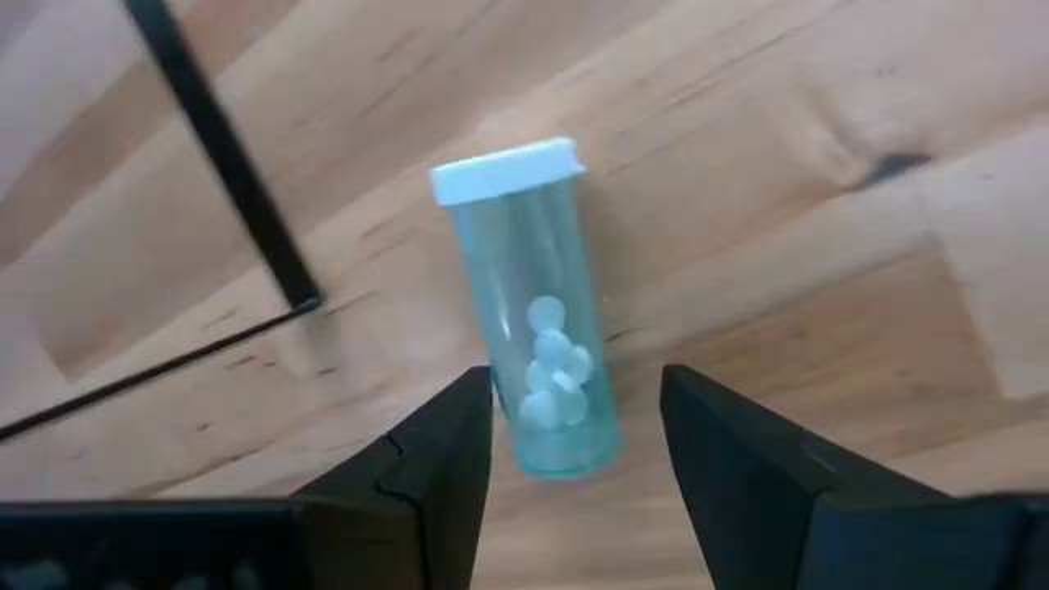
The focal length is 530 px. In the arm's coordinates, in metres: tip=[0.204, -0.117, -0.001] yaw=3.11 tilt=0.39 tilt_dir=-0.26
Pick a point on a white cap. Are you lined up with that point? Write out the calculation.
White cap: at (508, 171)
Where the gripper would land: (587, 385)
Error right in the picture: about -0.013 m
Error up in the picture: about 0.044 m
Picture right, in the arm's axes = (cos(yaw), sin(yaw)) = (cos(3.11), sin(3.11)) = (-1.000, 0.032)
Picture up, in the arm's axes = (-sin(yaw), cos(yaw)) = (-0.032, -1.000)
Move = error right * picture right + error up * picture up = -0.013 * (-1.000, 0.032) + 0.044 * (-0.032, -1.000) = (0.012, -0.044) m
Goal = tip + move = (0.204, -0.117) + (0.012, -0.044) = (0.216, -0.161) m
Length of the move = sqrt(0.012^2 + (-0.044)^2) = 0.046 m
Lined up (within 0.02 m)? 0.046 >= 0.02, so no
